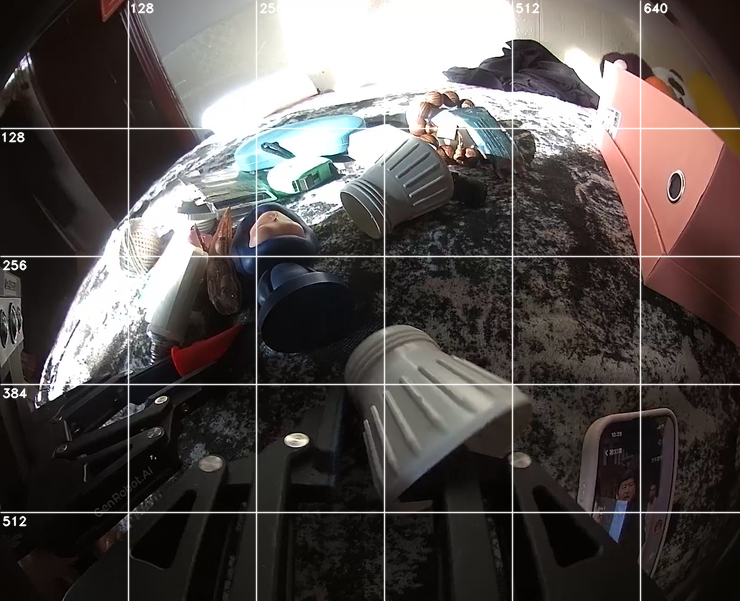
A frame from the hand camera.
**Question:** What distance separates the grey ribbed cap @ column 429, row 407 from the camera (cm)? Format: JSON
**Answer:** {"estimate_cm": 7.7}

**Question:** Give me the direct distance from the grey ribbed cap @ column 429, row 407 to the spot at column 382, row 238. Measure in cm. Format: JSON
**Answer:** {"estimate_cm": 13.3}

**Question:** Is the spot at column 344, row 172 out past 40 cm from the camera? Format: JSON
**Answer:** {"estimate": false}

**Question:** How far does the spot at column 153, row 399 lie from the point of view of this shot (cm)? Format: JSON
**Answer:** {"estimate_cm": 10.4}

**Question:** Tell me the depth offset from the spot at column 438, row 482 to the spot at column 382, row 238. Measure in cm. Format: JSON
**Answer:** {"estimate_cm": 12.3}

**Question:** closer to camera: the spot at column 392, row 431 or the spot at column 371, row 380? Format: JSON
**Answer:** {"estimate": "spot at column 392, row 431"}

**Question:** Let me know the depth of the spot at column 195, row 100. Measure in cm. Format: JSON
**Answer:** {"estimate_cm": 55.8}

